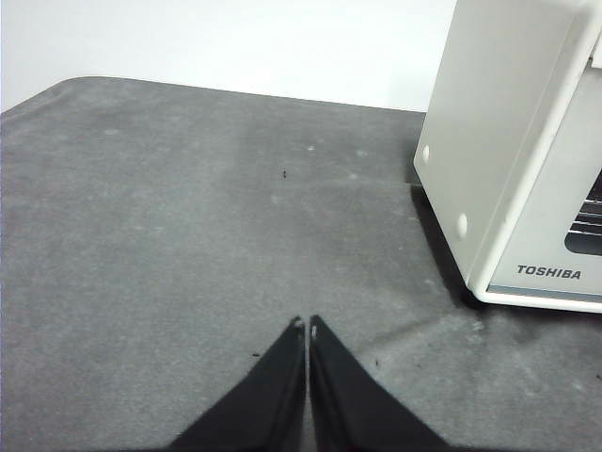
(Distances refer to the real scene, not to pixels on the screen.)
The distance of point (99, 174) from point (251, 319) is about 24.7 cm.
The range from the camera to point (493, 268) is 26.9 cm.
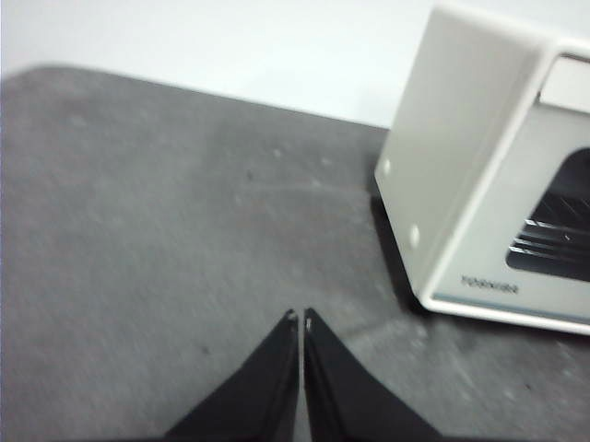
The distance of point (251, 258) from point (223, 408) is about 26.8 cm.
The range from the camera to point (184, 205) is 38.0 cm.
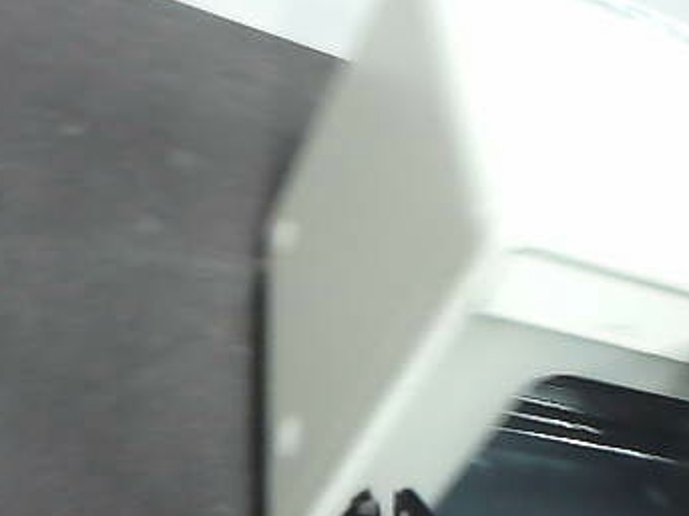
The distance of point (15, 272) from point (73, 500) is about 12.9 cm.
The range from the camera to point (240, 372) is 44.5 cm.
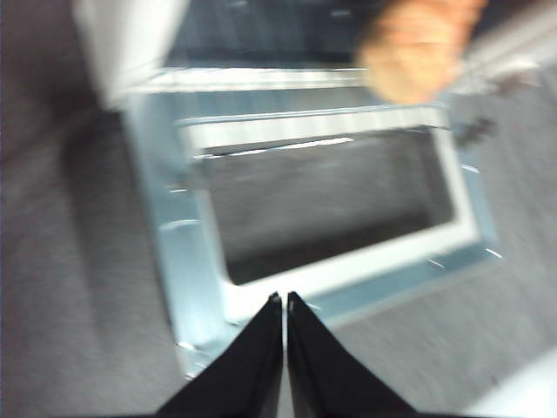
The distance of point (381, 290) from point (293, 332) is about 21.2 cm.
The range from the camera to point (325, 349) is 8.4 cm.
